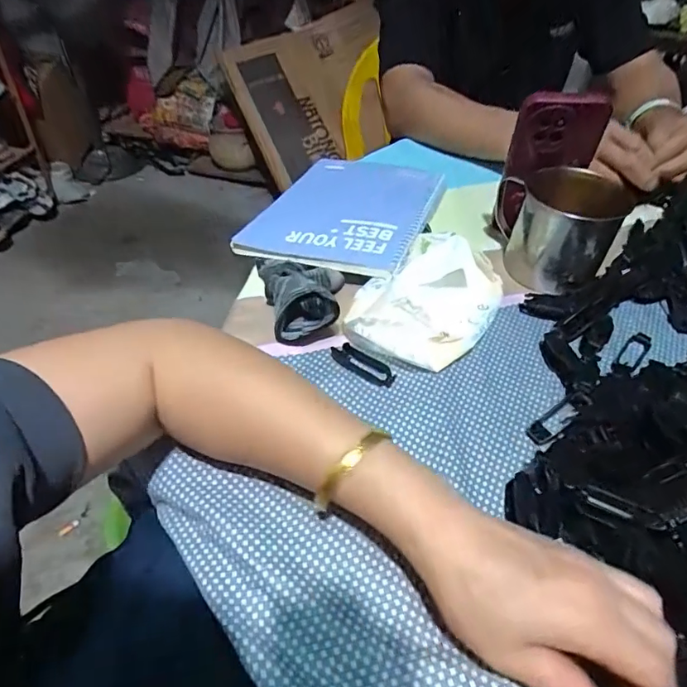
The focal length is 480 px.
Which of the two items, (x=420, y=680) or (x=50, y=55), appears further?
(x=50, y=55)

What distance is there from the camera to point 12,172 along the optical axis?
210.5 cm

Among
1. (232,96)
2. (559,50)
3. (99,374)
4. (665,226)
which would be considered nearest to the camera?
(99,374)

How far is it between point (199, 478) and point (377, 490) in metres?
0.138

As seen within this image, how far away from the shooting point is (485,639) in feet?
0.709

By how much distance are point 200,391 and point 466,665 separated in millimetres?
209

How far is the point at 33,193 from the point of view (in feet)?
7.023

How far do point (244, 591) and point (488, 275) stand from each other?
0.327 metres

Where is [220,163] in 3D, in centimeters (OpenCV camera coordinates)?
(-69.4, -101.6, 272.9)

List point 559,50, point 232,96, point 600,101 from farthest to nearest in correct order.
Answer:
1. point 232,96
2. point 559,50
3. point 600,101

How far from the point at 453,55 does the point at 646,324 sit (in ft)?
2.059

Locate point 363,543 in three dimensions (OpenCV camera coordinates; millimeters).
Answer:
(12, 121, 292)

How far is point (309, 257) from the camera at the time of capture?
0.474 metres

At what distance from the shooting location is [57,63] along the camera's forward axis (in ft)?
7.394

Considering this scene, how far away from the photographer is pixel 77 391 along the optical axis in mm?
287

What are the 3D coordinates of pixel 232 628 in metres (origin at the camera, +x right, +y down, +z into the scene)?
(-0.059, 0.152, 0.257)

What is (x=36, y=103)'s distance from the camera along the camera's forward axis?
2.295 metres

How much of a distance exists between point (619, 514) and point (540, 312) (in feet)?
0.690

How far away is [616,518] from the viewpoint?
0.279 m

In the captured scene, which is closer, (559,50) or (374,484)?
(374,484)

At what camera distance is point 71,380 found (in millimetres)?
289

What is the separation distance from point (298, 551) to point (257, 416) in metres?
0.083

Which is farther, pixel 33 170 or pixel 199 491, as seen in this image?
pixel 33 170
